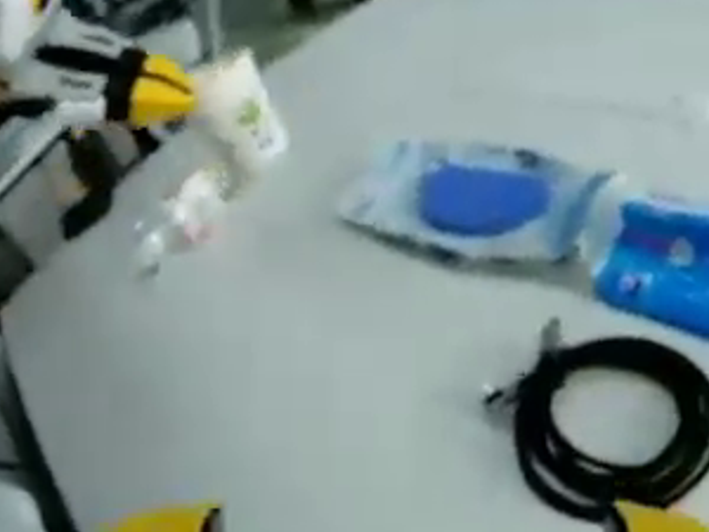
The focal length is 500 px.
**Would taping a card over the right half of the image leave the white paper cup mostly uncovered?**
yes

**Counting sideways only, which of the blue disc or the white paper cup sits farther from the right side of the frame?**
the white paper cup

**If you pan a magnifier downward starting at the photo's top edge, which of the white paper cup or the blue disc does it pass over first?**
the white paper cup

